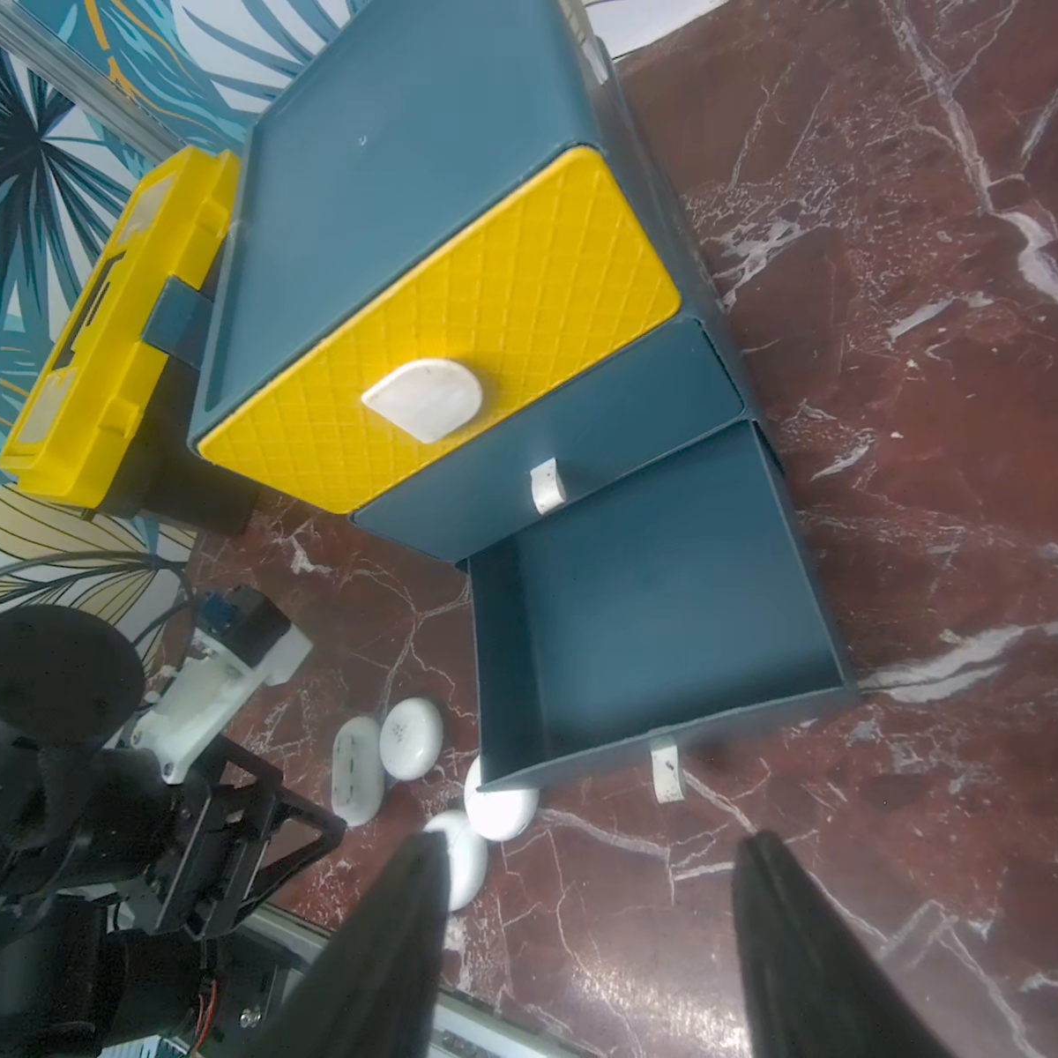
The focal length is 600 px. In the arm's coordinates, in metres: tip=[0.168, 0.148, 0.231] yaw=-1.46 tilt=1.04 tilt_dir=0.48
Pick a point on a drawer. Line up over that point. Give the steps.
Drawer: at (656, 398)
Going straight down, the gripper lands at: (849, 851)
Offset right in the picture ~ -0.026 m
Offset up in the picture ~ 0.162 m
Picture right, in the arm's axes = (cos(yaw), sin(yaw)) = (cos(-1.46), sin(-1.46)) = (0.111, -0.994)
Picture up, in the arm's axes = (-sin(yaw), cos(yaw)) = (0.994, 0.111)
Move = offset right * picture right + offset up * picture up = -0.026 * (0.111, -0.994) + 0.162 * (0.994, 0.111) = (0.158, 0.044) m
New position = tip + move = (0.168, 0.148) + (0.158, 0.044) = (0.326, 0.192) m
Length of the move = sqrt(0.158**2 + 0.044**2) = 0.164 m
Lined up before the move (within 0.02 m)? 0.164 >= 0.02, so no
